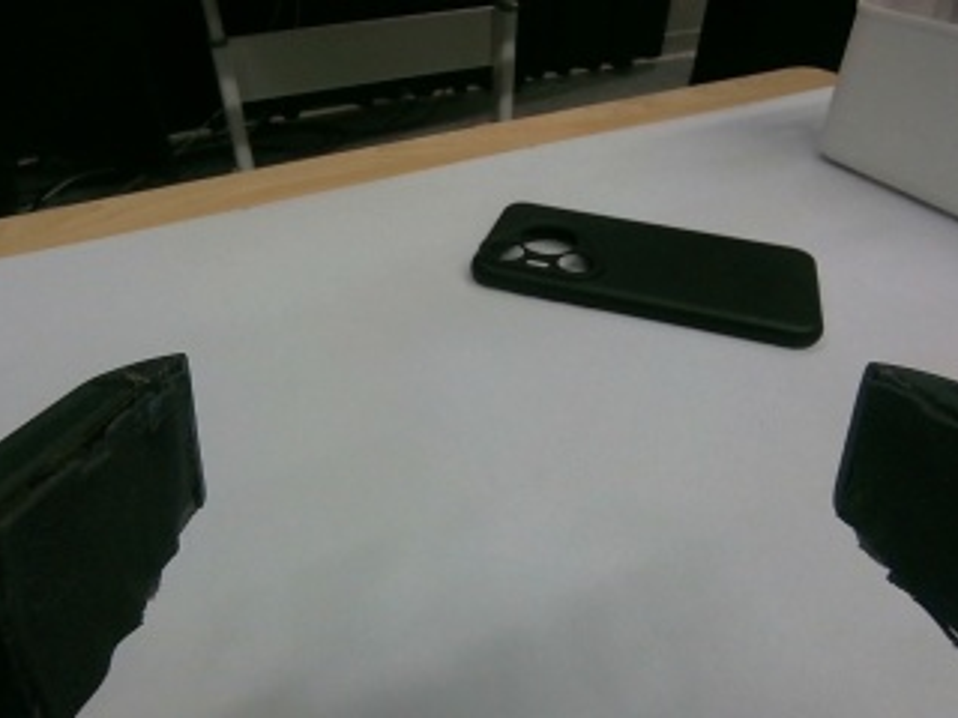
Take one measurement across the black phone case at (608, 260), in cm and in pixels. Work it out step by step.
True span ≈ 16.1 cm
Opposite edges: (488, 236), (819, 303)
Span in pixels = √((819 - 488)² + (303 - 236)²) = 338 px
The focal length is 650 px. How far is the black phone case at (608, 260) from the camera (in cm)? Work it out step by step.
Distance from the camera = focal length × true span / span in pixels = 650 × 16.1 / 338 = 31.0 cm
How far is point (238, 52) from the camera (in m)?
1.52
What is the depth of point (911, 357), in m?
0.28
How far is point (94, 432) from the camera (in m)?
0.07
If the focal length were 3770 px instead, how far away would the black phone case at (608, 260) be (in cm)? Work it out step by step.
Distance from the camera = focal length × true span / span in pixels = 3770 × 16.1 / 338 = 179.6 cm
